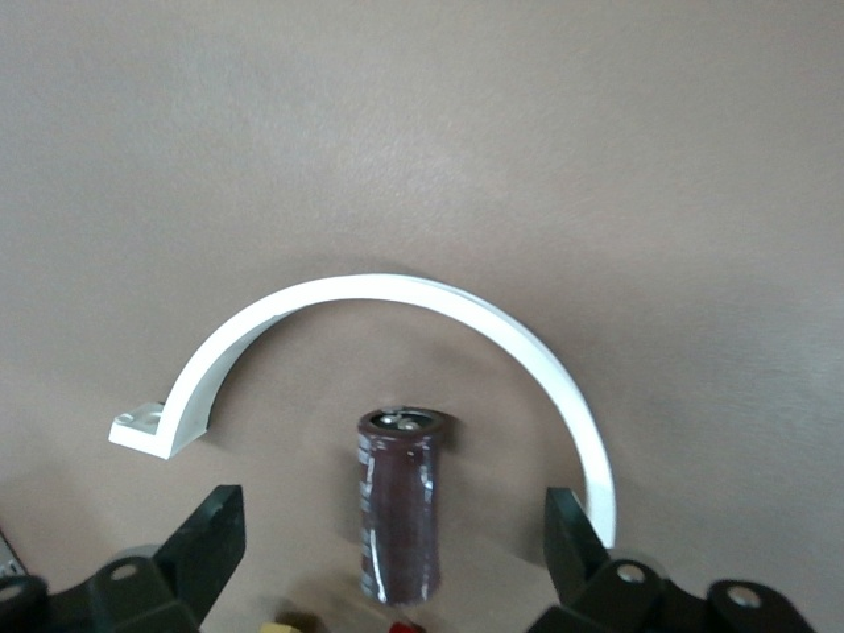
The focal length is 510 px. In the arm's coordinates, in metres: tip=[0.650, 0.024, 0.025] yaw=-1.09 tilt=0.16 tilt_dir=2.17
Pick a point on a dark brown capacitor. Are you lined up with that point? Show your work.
Dark brown capacitor: at (400, 508)
Spot straight below the gripper: (396, 510)
Gap right in the picture ≈ 0.001 m
Gap up in the picture ≈ 0.000 m
Picture right, in the arm's axes = (cos(yaw), sin(yaw)) = (cos(-1.09), sin(-1.09)) = (0.462, -0.887)
Picture up, in the arm's axes = (-sin(yaw), cos(yaw)) = (0.887, 0.462)
Move = gap right · picture right + gap up · picture up = 0.001 · (0.462, -0.887) + 0.000 · (0.887, 0.462) = (0.000, -0.001) m
New position = tip + move = (0.650, 0.024) + (0.000, -0.001) = (0.650, 0.023) m
Length of the move = √(0.000² + (-0.001)²) = 0.001 m
Lined up (within 0.02 m)? 0.001 < 0.02, so yes
